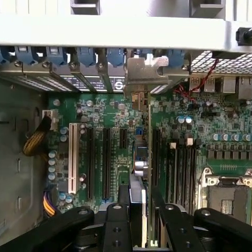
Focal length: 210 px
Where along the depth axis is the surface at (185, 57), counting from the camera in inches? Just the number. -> 6
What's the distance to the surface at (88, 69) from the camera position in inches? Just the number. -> 6
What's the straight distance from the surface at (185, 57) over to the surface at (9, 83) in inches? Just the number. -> 6
